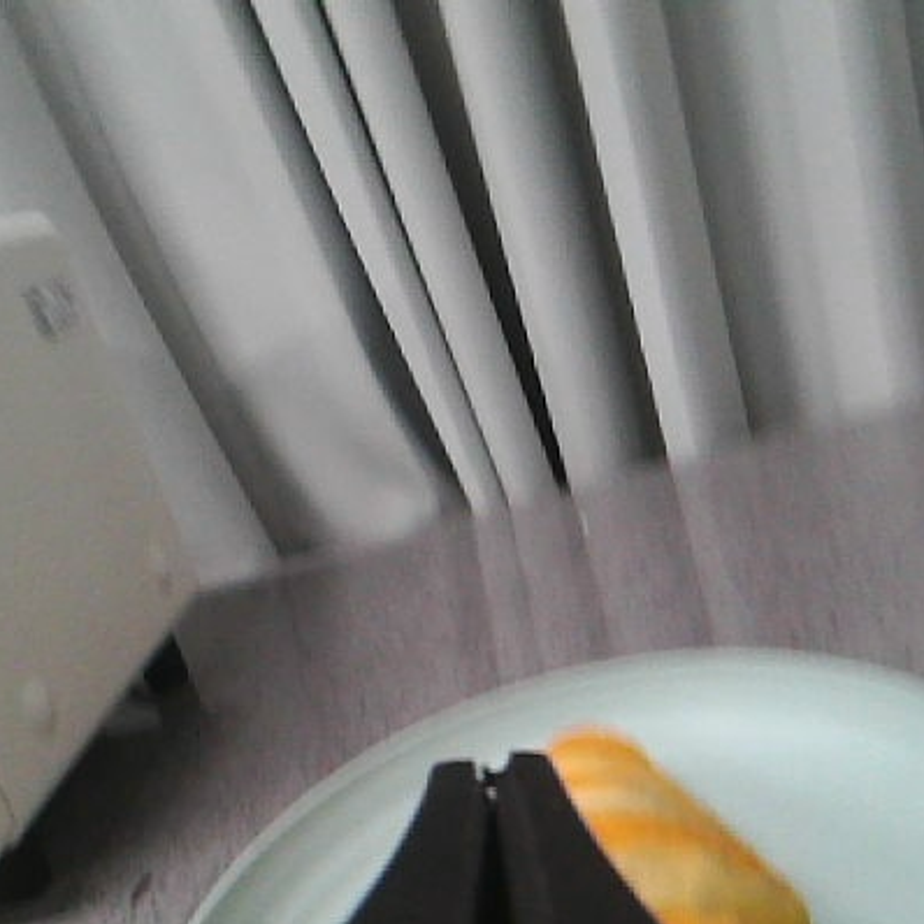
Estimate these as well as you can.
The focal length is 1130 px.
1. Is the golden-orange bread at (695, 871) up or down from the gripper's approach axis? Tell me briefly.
The gripper should go down.
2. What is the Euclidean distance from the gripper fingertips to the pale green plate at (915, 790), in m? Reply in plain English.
Straight-line range from the fingertips to the pale green plate at (915, 790): 0.194m.
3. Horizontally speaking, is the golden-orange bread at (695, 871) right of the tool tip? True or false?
true
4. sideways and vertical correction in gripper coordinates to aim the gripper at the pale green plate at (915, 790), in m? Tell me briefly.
Shift 0.102m right and 0.087m down.
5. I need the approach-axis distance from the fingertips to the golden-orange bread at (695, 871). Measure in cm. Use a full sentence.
The forward distance from the fingertips along the gripper's axis to the golden-orange bread at (695, 871) is 8.4cm.
